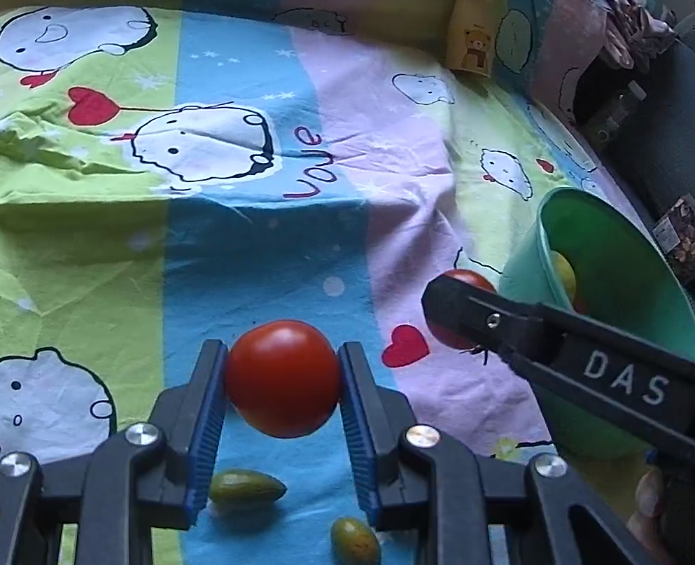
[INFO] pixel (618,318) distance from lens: 33 centimeters
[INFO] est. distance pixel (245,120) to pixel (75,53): 17 centimeters
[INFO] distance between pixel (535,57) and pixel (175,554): 81 centimeters
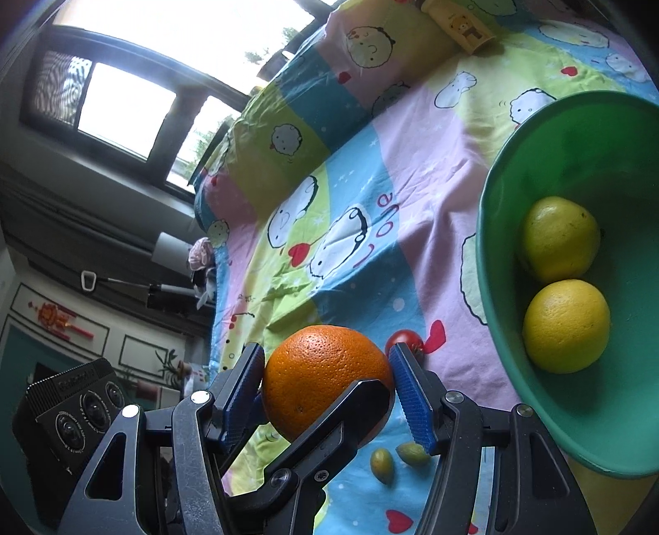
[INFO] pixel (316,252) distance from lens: 36 centimeters
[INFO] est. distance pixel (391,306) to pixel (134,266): 162 centimeters
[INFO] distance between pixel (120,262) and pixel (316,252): 153 centimeters
